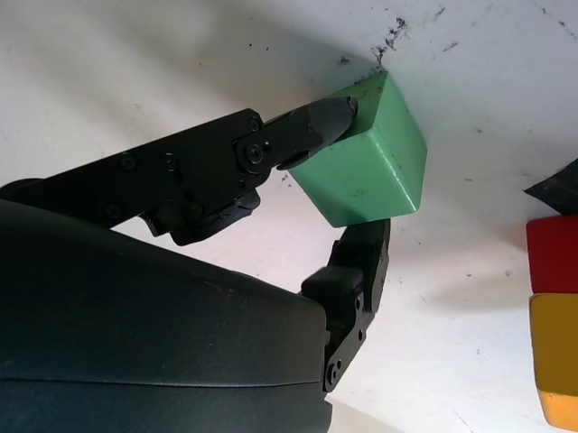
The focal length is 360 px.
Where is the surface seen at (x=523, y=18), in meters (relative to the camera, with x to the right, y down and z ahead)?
(0.086, -0.076, 0.133)

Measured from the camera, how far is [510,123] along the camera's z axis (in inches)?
6.46

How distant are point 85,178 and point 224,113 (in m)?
0.151

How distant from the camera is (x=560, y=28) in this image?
132mm

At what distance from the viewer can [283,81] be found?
0.605ft

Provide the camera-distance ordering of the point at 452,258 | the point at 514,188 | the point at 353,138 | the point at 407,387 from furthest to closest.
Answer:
the point at 407,387, the point at 452,258, the point at 514,188, the point at 353,138

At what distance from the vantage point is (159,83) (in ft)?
0.687

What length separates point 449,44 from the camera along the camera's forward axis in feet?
0.486

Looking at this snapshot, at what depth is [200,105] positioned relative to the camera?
21.2 centimetres

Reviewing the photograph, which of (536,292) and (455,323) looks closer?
(536,292)

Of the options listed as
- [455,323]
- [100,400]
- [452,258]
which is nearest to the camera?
[100,400]

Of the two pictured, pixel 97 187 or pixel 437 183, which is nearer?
pixel 97 187

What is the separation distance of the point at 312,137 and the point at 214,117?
122 millimetres

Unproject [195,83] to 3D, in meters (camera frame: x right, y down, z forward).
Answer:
(-0.058, -0.077, 0.202)

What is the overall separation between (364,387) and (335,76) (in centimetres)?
50.7

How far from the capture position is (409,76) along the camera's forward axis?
164 mm

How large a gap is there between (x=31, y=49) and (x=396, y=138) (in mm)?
231

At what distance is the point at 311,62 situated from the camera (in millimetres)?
172

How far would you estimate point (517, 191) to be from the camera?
19.0cm

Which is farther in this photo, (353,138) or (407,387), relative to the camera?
(407,387)

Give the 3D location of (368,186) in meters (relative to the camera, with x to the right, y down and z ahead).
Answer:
(0.033, -0.014, 0.160)

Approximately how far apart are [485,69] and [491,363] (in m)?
0.311
